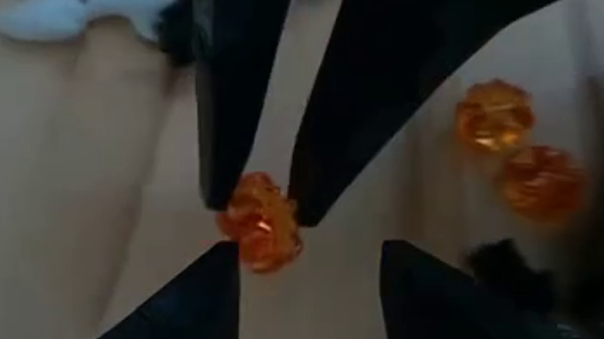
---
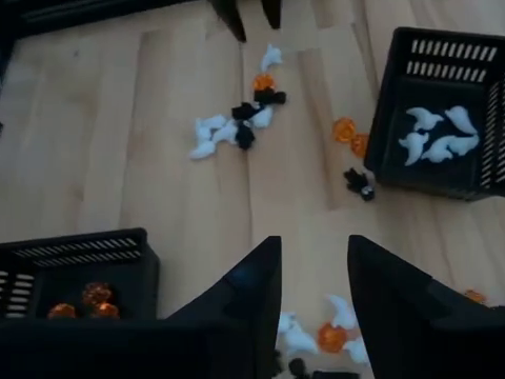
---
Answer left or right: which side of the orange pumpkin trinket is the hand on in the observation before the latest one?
left
